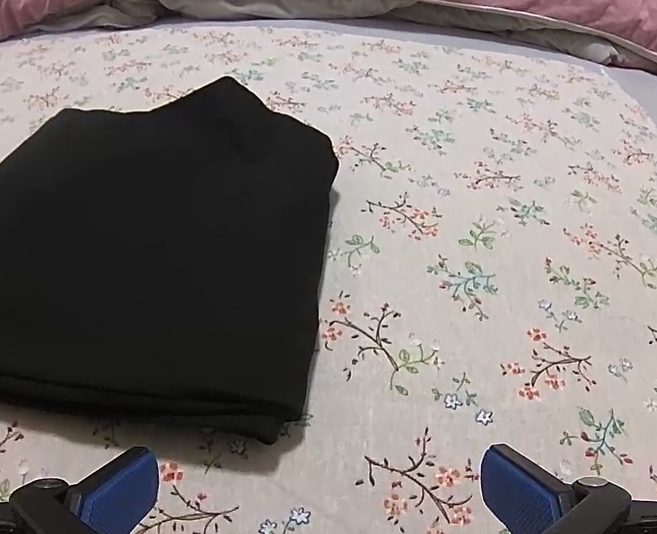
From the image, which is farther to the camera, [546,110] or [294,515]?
[546,110]

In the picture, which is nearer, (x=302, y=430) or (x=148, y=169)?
(x=302, y=430)

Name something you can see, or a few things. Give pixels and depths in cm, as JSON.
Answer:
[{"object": "cloth", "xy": [140, 257], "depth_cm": 27.9}]

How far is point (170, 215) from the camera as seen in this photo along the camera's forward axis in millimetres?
307

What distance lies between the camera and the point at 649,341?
29.0 centimetres

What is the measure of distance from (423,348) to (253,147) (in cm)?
18.8

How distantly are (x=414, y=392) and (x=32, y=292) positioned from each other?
20.5cm

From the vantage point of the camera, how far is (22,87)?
1.759 feet

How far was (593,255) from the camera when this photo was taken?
0.349 m

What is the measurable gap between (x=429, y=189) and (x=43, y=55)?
21.99 inches

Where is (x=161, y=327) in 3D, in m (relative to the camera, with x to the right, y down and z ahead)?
(-0.079, 0.028, 0.245)

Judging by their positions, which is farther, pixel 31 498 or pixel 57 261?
pixel 57 261

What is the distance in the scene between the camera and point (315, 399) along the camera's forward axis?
24.7cm

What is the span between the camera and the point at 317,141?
393 mm

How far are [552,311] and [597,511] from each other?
0.248 m

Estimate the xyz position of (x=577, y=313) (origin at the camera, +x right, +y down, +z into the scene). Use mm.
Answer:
(153, 26, 304)

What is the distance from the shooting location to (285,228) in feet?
1.021

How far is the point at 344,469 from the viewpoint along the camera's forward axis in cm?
22.0
